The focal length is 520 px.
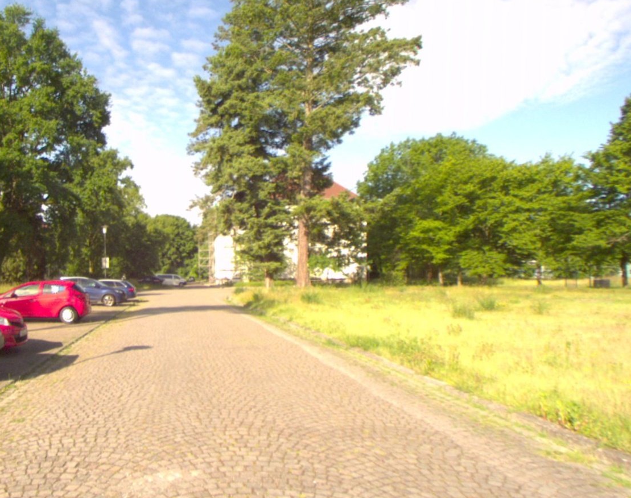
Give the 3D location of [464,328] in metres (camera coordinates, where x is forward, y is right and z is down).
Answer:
(15.35, 3.69, 2.17)

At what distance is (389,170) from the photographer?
2618 inches

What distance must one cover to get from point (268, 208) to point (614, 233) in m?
20.2

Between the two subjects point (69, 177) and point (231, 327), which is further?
point (69, 177)

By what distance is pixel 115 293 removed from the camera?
25.8 meters

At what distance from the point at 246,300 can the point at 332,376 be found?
20526mm

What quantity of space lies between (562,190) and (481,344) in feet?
115

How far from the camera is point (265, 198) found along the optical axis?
39.1m

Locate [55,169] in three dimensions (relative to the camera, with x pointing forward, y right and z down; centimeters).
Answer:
(4476, -2430, -770)

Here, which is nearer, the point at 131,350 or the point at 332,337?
the point at 131,350

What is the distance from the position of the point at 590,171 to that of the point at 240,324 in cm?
2843

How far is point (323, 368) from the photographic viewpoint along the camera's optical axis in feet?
30.9

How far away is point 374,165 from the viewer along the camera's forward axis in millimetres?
69547

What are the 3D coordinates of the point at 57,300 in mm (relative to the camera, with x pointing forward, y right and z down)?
(15792, -8627, 1686)

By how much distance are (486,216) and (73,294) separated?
35144mm

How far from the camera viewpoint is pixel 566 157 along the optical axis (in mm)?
44616

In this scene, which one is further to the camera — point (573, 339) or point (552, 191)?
point (552, 191)

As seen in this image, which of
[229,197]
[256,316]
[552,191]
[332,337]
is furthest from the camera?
[229,197]

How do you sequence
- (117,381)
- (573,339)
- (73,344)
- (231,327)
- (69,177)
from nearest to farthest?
(117,381) < (73,344) < (573,339) < (231,327) < (69,177)

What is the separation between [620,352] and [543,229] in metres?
34.4

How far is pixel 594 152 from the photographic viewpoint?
3830 cm

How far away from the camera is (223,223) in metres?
41.8

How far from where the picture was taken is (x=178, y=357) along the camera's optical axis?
386 inches
